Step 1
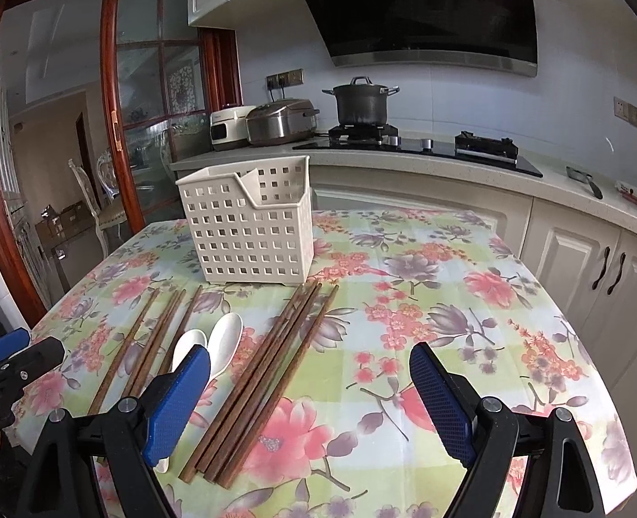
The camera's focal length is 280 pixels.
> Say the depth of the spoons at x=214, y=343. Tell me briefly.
About 245 mm from the camera.
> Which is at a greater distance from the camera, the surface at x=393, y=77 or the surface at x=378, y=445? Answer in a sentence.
That's the surface at x=393, y=77.
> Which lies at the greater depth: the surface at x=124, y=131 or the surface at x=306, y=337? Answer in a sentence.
My answer is the surface at x=124, y=131.
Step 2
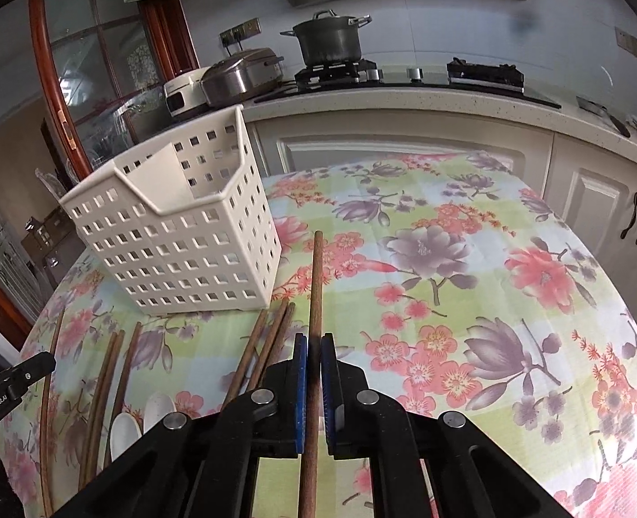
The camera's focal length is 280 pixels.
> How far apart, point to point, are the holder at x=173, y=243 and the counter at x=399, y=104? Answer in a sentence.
My estimate is 503 mm.
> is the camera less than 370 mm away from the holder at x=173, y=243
yes
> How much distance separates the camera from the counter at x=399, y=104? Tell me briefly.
Somewhere near 481 mm.
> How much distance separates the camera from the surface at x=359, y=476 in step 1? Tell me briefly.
About 144 mm.
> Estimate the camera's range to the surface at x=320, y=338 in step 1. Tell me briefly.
Around 266 mm.
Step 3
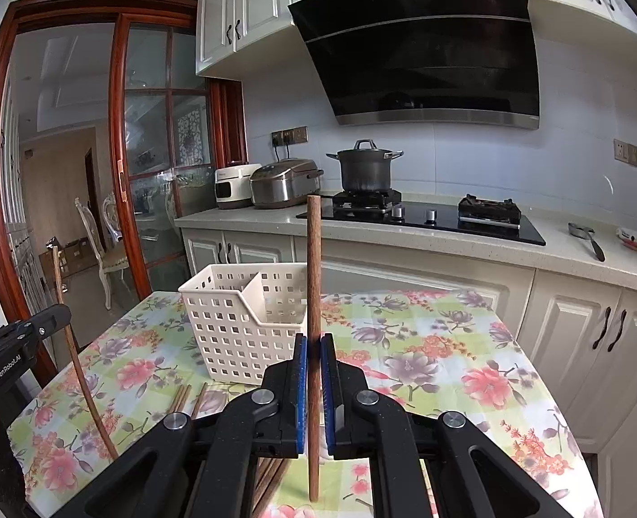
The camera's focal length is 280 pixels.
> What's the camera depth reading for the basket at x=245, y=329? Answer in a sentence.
The depth is 303 mm.
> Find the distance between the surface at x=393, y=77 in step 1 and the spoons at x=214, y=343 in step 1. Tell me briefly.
Estimated: 1299 mm.
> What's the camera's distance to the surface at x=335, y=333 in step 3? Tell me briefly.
About 454 mm from the camera.
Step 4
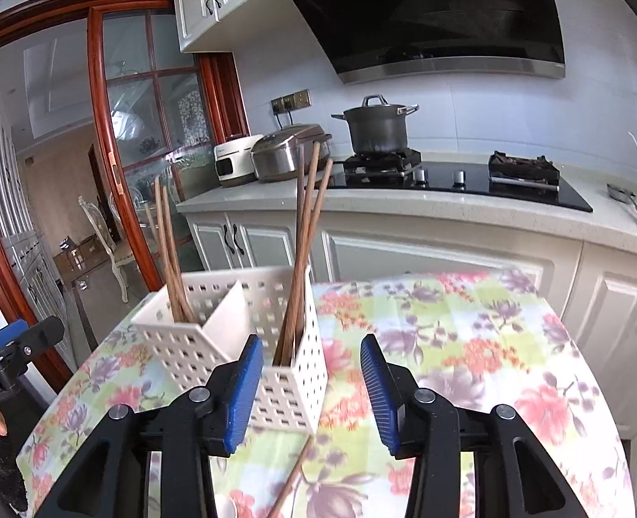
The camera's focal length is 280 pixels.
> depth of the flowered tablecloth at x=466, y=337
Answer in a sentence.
It's about 312 mm away.
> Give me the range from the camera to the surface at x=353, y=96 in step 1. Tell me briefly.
About 860 mm.
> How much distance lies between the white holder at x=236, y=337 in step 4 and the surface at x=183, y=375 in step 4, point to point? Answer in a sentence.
They're about 66 mm apart.
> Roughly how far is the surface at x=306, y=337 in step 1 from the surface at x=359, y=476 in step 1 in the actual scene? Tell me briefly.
Estimated: 143 mm.
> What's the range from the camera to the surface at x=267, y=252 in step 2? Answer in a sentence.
It's 227 mm away.
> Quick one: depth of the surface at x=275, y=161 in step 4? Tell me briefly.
Somewhere near 1041 mm.
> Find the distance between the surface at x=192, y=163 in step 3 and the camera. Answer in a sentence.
I'd estimate 1537 mm.
